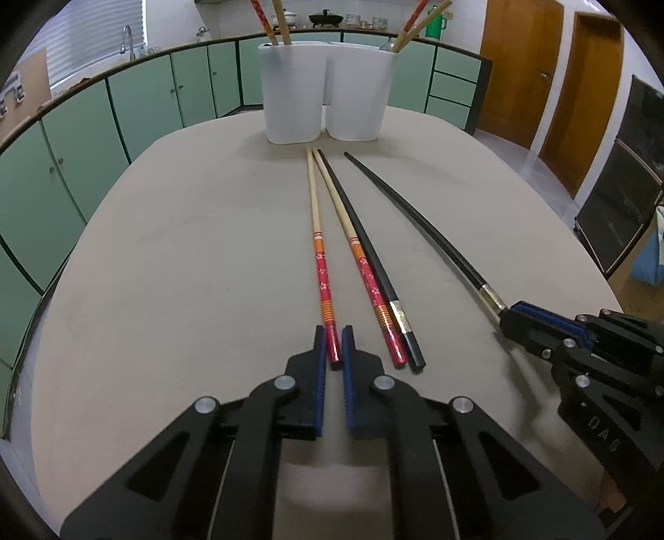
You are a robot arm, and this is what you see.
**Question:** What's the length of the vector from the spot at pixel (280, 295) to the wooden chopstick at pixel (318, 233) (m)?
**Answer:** 0.051 m

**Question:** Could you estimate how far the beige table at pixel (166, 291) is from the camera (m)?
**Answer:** 0.136 m

